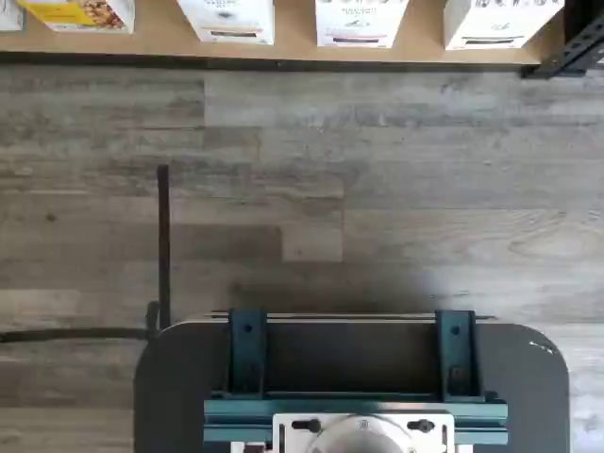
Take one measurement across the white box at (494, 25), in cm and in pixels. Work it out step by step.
True size: about 14.7 cm
Edges: (444, 25), (544, 25)
Size in the image = 544 - 444 = 100 px
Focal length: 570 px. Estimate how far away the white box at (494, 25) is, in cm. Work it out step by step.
Depth = focal length * true size / size in the image = 570 * 14.7 / 100 = 83.8 cm
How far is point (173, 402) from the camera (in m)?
0.664
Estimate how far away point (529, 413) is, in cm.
65.7
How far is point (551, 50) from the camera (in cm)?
91.2
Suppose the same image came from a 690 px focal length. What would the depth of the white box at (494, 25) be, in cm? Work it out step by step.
Depth = focal length * true size / size in the image = 690 * 14.7 / 100 = 101.4 cm
